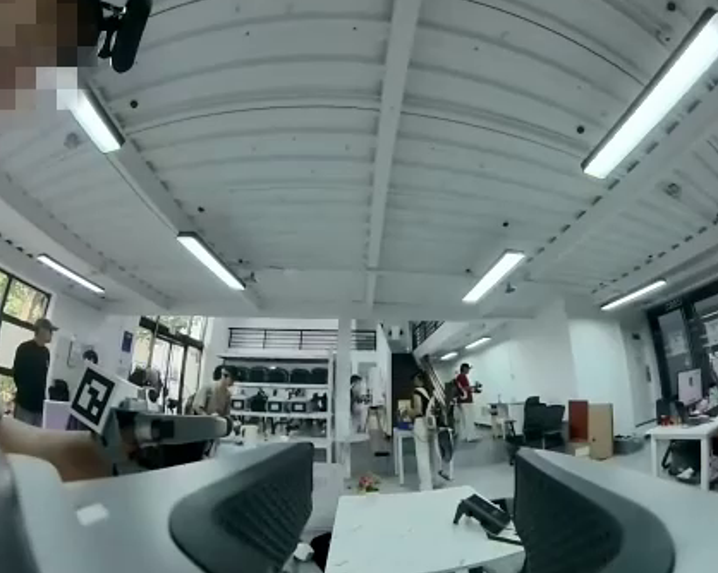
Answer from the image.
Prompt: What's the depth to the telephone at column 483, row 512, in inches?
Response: 25.4 inches.

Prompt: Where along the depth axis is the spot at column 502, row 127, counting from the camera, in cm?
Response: 146.5 centimeters.

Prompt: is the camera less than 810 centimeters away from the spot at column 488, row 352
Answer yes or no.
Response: Yes.

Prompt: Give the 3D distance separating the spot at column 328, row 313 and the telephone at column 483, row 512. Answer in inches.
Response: 159.1 inches.

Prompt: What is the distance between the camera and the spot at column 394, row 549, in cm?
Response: 59.1 centimeters.

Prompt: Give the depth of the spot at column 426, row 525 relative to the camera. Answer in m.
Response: 0.727 meters.

